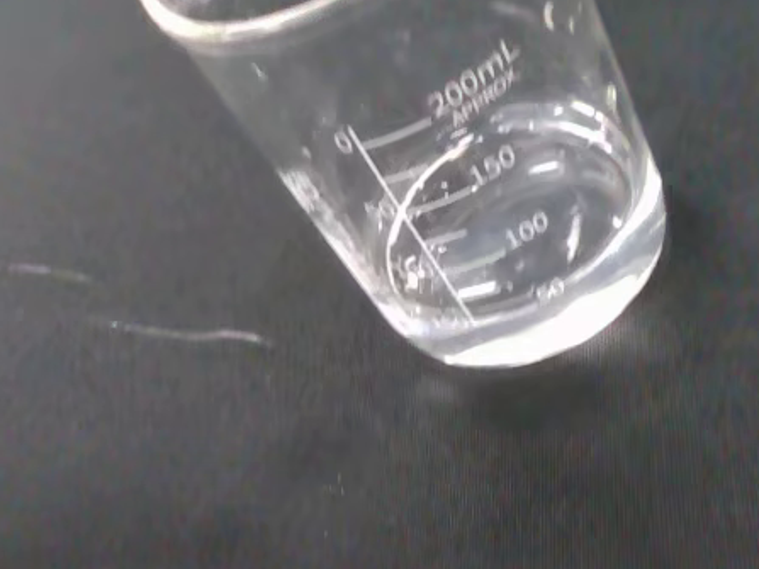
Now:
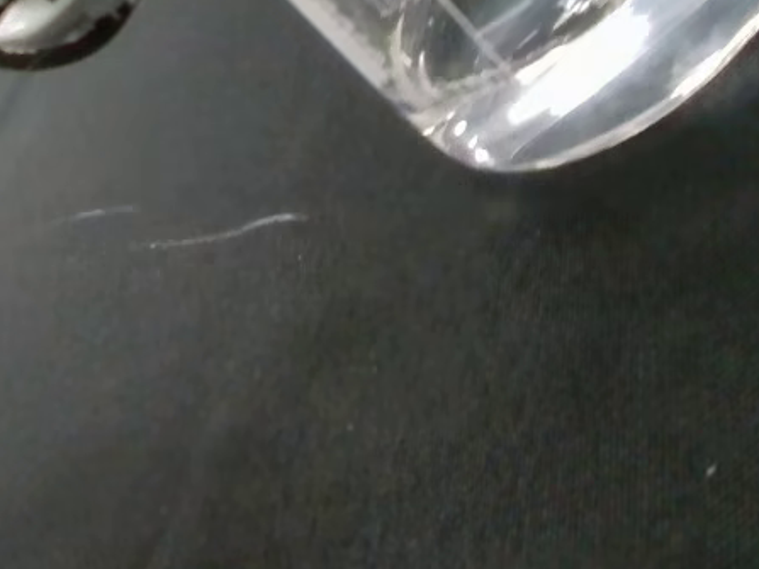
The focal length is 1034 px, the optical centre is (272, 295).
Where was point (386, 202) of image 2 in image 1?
[343, 351]
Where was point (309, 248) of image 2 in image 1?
[276, 372]
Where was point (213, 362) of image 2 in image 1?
[193, 451]
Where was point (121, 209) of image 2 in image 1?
[71, 275]
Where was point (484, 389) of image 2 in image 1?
[431, 526]
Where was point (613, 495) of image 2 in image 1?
out of view
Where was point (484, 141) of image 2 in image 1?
[435, 341]
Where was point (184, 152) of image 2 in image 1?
[136, 237]
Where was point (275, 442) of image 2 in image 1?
[261, 533]
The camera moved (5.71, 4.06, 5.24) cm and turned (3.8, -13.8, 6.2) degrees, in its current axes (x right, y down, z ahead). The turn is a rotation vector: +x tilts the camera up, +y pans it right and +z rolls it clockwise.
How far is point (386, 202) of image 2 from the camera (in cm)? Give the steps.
Match in image 1: (343, 351)
Lens distortion: small
Corrected for the turn = (343, 351) rotated by (-3.8, 13.8, -6.2) degrees = (613, 402)
Parallax in x = 613 - 386 = 227 px
Pixels from centre = 613 - 272 = 341 px
Depth = (focal length * move right - pixels from centre * move ahead) / parallax = (1034 * 5.71 - 341 * 5.24) / 227 = (5904.14 - 1786.84) / 227 = 4117.3 / 227 = 18.1 cm
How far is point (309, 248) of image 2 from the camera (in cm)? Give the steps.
Match in image 1: (276, 372)
Lens distortion: small
Corrected for the turn = (276, 372) rotated by (-3.8, 13.8, -6.2) degrees = (543, 430)
Parallax in x = 543 - 309 = 234 px
Pixels from centre = 543 - 272 = 271 px
Depth = (focal length * move right - pixels from centre * move ahead) / parallax = (1034 * 5.71 - 271 * 5.24) / 234 = (5904.14 - 1420.04) / 234 = 4484.1 / 234 = 19.2 cm
